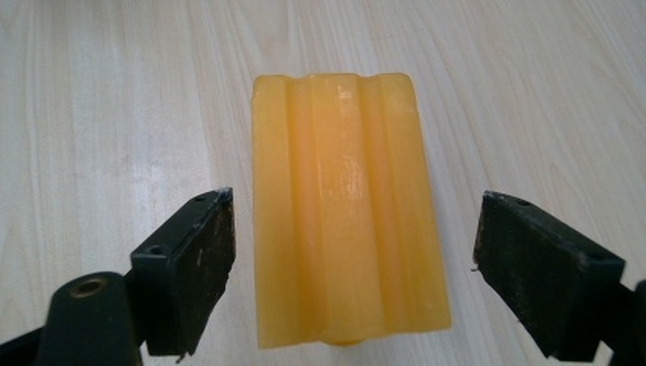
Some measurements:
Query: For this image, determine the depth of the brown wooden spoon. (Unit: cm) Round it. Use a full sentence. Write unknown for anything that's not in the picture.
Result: unknown
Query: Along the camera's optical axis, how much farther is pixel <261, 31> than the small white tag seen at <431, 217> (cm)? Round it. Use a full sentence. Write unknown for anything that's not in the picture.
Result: unknown
Query: Give a pixel on the ridged yellow plastic toy, and its distance along the optical axis in cm. Write unknown for anything that's not in the picture.
Result: <346, 206>, 13 cm
Query: distance from camera to pixel <407, 176> (cm)? Round it. Use a full sentence.
Result: Pixel <407, 176> has a depth from the camera of 13 cm.
